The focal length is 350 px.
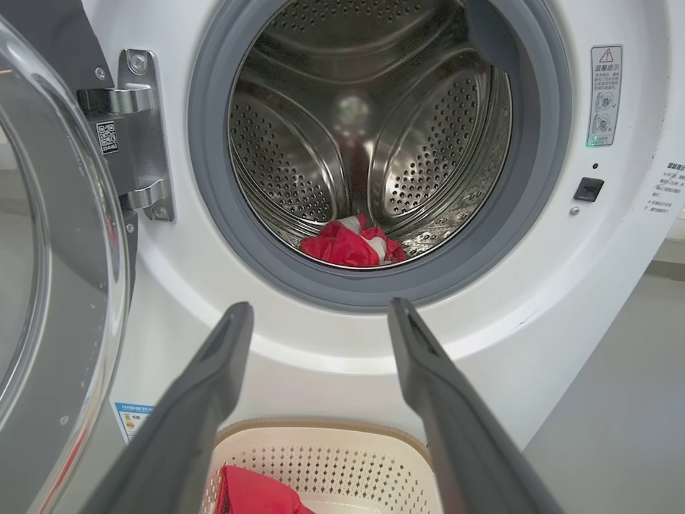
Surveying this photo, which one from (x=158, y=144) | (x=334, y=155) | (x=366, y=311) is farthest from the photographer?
(x=334, y=155)

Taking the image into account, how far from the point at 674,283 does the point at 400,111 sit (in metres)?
1.165

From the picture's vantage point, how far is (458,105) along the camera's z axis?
55.6 cm

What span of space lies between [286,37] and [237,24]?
30.0cm

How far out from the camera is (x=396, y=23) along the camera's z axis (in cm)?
48.4

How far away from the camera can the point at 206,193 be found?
304 mm

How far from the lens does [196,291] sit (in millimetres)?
357

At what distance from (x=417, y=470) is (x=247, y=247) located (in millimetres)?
304

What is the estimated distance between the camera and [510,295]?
37.6 cm

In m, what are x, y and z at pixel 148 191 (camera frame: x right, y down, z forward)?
(-0.158, -0.053, 0.277)

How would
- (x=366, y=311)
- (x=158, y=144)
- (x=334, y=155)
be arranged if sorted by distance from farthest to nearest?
(x=334, y=155) → (x=366, y=311) → (x=158, y=144)

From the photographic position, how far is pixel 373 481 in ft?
1.453

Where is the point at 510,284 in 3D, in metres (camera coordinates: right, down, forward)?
(0.173, 0.028, 0.370)

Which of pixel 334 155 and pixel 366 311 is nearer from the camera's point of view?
pixel 366 311

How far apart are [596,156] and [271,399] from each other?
419 millimetres

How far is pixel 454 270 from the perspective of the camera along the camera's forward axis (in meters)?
0.360

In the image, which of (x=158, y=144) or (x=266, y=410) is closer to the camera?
(x=158, y=144)

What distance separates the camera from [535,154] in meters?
0.303

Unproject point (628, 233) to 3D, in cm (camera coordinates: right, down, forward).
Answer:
(26.3, -2.1, 32.6)

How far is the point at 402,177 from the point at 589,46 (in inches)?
14.20

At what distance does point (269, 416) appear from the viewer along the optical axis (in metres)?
0.436

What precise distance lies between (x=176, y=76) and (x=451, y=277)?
0.304m

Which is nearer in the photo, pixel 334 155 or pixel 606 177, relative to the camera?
pixel 606 177
